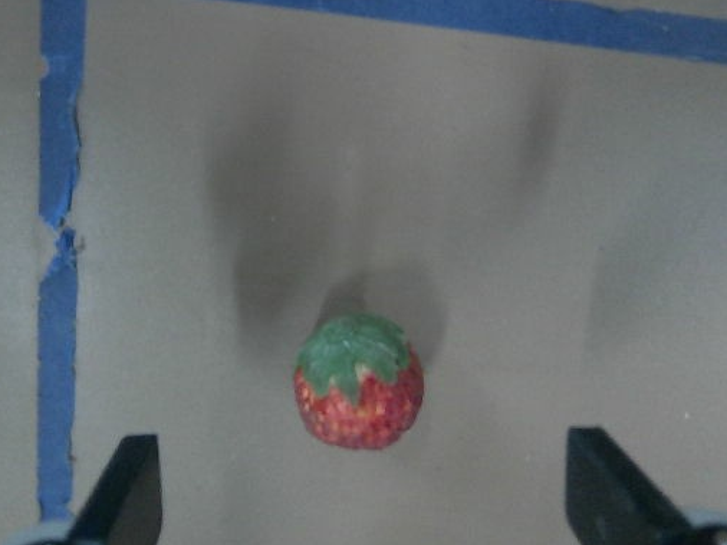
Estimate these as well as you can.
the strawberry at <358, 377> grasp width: 3.0 centimetres.
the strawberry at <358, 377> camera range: 15.2 centimetres.
